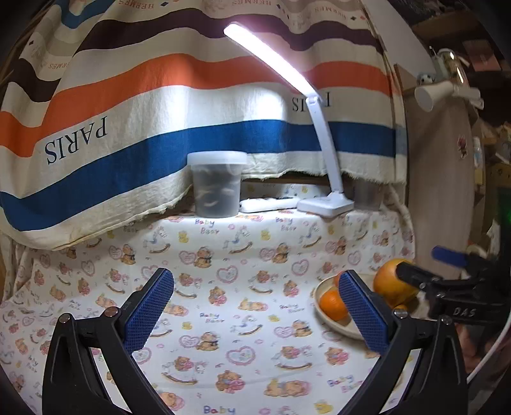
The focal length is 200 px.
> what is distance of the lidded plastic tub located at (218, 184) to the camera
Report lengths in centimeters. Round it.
The camera is 30 cm from the lidded plastic tub located at (218, 184).
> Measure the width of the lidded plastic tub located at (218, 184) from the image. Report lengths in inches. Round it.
I'd estimate 3 in.
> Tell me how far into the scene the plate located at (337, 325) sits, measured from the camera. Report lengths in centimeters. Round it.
It's about 21 cm away.
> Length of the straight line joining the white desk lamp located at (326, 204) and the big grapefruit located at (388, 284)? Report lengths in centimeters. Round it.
Just about 18 cm.
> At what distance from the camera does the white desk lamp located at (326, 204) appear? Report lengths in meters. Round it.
0.35 m or so.
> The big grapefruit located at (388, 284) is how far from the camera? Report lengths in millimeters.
Around 234 mm.
